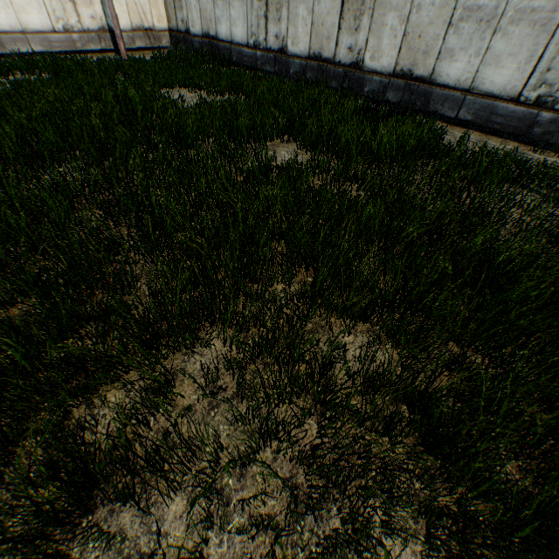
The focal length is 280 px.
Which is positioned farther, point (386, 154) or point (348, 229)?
point (386, 154)

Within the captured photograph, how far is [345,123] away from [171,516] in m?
7.67

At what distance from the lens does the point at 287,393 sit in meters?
2.33

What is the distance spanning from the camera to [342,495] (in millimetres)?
2008

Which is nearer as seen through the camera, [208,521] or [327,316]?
[208,521]

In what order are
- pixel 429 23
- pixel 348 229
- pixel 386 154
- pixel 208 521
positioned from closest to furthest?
pixel 208 521 < pixel 348 229 < pixel 386 154 < pixel 429 23

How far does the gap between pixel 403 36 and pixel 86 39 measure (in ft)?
49.9

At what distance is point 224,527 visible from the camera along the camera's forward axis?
6.09 ft

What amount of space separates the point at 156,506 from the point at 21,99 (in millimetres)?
10117

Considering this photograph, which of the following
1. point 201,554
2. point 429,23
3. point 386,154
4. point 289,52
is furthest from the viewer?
point 289,52

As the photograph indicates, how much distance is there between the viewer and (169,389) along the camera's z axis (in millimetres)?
2314

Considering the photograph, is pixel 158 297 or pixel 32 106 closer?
pixel 158 297

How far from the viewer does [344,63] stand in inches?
394

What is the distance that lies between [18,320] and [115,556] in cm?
222

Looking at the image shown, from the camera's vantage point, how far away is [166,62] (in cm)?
1245

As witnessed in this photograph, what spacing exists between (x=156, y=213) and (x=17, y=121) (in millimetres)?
5326

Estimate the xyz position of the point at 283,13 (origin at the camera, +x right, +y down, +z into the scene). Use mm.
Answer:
(151, -10244, 10766)

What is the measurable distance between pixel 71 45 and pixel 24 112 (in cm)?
1165

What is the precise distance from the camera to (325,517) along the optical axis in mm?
1919

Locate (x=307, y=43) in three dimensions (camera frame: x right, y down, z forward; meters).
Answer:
(1.08, -8.98, 10.62)

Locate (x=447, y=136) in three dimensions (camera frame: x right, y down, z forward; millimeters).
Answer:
(4697, -3990, 7809)

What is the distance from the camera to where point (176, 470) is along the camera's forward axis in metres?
2.07

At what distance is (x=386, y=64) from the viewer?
29.8ft
